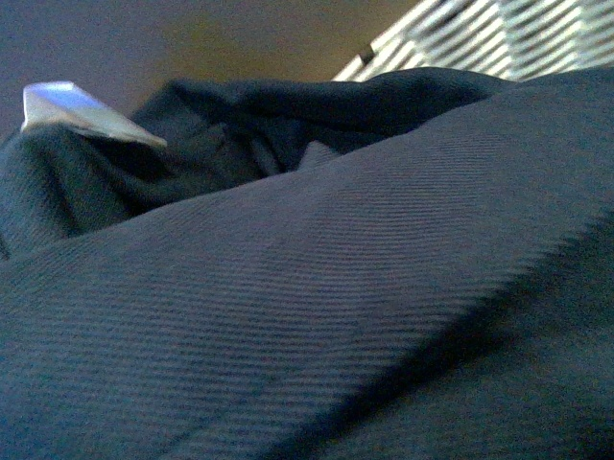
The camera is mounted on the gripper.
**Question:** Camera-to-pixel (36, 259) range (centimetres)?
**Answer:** 7 cm

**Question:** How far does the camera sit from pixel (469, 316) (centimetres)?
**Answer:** 6 cm

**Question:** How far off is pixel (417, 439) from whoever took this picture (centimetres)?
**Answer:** 6 cm

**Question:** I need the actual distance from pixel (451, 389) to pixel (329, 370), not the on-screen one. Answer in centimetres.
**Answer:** 2 cm

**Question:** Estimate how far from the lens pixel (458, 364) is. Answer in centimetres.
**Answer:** 6 cm

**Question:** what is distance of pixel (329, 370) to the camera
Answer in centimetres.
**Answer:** 6 cm

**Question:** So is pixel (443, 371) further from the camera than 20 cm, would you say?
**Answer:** Nope

